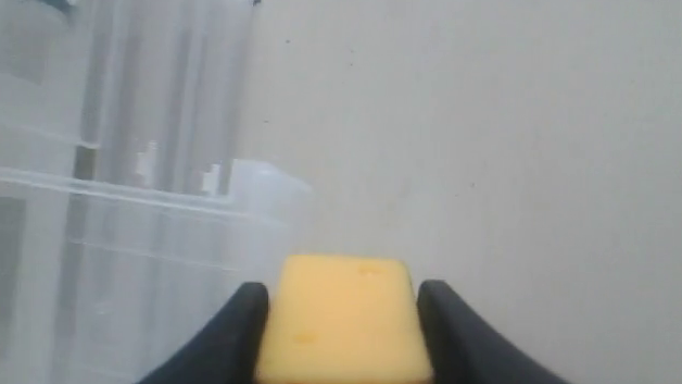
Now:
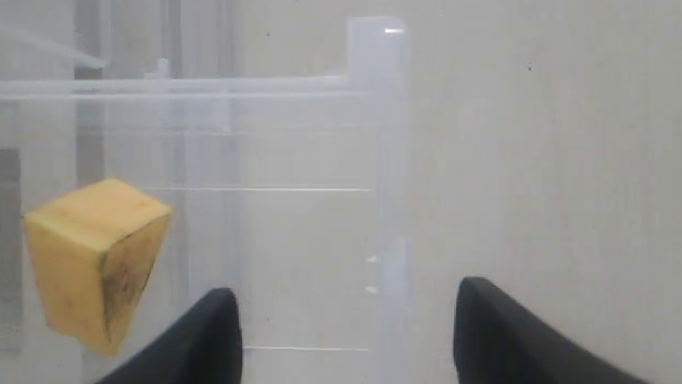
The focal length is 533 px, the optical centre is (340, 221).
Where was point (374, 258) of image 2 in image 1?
hidden
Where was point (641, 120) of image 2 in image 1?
[572, 238]
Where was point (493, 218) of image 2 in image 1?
hidden
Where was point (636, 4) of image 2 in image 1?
[578, 135]
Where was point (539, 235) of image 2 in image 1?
hidden
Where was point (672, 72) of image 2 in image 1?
[605, 199]
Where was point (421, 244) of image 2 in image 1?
hidden
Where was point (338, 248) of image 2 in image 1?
hidden
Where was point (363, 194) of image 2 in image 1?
hidden
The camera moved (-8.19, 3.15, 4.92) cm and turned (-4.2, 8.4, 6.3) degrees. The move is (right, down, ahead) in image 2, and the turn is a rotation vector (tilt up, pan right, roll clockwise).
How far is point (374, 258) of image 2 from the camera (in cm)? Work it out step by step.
Match in image 1: hidden, so can't triangulate
Estimated depth ≈ 36.6 cm
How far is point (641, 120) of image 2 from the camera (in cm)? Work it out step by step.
Match in image 1: (572, 238)
Lens distortion: small
Corrected for the turn = (572, 238) rotated by (4.2, -8.4, -6.3) degrees = (483, 179)
Disparity in x = 483 - 641 = -158 px
Pixels from centre = 483 - 340 = 143 px
Depth = (focal length × move right - pixels from centre × move ahead) / disparity = (533 × (-8.19) - 143 × 4.92) / (-158) = (-4365.27 - 703.56) / (-158) = -5068.83 / (-158) = 32.1 cm
